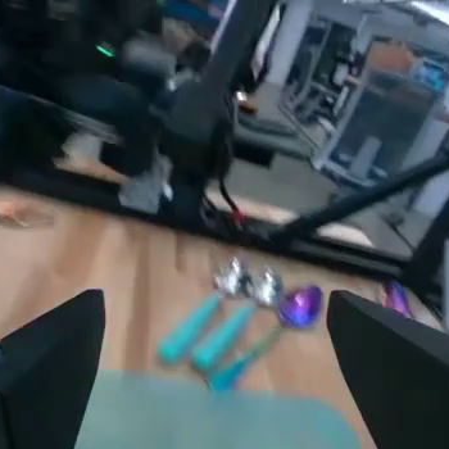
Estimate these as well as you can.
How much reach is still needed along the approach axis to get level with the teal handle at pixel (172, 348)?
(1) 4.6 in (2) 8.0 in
2
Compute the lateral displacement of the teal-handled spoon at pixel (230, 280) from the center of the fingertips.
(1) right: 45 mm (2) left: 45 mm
1
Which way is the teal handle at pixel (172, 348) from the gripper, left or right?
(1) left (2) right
1
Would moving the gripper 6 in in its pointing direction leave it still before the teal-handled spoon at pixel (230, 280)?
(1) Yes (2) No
1
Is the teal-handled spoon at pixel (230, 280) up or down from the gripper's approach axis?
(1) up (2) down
2
